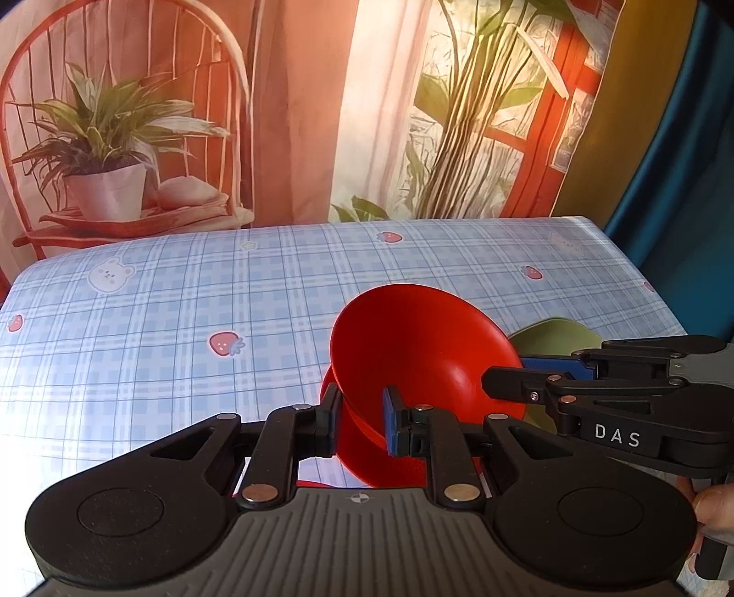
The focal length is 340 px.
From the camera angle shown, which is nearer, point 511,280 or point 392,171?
point 511,280

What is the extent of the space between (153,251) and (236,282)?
0.351 feet

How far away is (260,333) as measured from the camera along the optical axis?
0.853ft

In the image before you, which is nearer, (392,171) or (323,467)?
(323,467)

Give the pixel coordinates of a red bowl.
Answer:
(413,349)

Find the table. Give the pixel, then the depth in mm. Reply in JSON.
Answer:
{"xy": [161, 322], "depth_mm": 251}

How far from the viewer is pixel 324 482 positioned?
193 mm

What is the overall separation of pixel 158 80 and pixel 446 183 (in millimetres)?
403

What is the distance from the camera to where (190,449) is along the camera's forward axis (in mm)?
75

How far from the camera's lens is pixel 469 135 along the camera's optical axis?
1.333 feet

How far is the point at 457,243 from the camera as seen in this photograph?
1.278ft

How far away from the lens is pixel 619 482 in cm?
5.1

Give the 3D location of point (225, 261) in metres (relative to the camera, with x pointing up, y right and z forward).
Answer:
(0.041, -0.128, 0.309)

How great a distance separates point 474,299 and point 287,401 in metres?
0.202

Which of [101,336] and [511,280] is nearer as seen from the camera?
[101,336]

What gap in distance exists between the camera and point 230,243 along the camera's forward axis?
0.328m

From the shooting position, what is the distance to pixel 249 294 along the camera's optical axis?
0.940 ft

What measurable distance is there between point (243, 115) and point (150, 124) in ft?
0.382

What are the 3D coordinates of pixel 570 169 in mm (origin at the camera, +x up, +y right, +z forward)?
(218, 340, 453)
